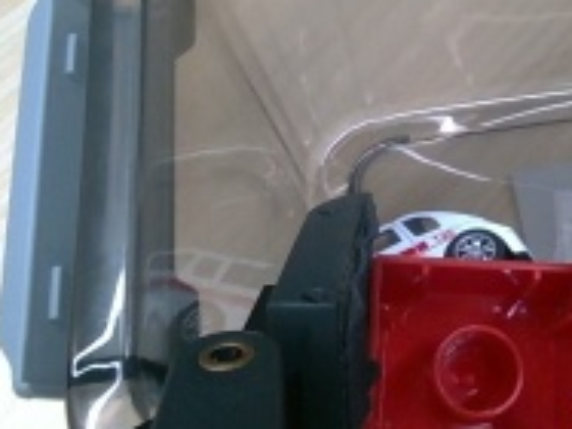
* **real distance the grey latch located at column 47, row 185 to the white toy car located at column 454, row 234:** 10.3cm
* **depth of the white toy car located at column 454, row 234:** 18.2cm
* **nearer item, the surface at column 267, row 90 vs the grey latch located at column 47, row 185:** the grey latch located at column 47, row 185
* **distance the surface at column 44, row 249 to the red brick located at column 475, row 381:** 8.3cm
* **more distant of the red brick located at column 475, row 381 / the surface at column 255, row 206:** the surface at column 255, row 206
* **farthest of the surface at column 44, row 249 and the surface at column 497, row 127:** the surface at column 497, row 127
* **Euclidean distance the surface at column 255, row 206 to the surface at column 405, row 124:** 9.6cm
